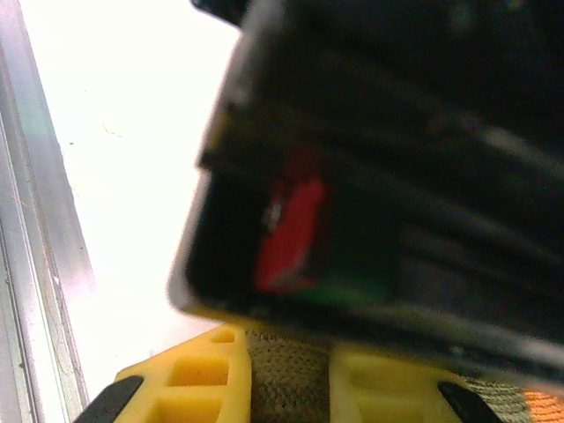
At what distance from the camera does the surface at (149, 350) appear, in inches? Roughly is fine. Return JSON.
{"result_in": 5}
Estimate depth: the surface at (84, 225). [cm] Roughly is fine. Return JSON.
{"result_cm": 14}
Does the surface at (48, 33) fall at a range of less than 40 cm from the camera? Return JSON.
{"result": true}
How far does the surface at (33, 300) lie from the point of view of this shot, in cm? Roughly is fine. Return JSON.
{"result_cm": 13}
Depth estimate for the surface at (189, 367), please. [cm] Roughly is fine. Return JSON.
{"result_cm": 7}
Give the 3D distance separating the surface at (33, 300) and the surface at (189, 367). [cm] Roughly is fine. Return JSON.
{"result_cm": 10}
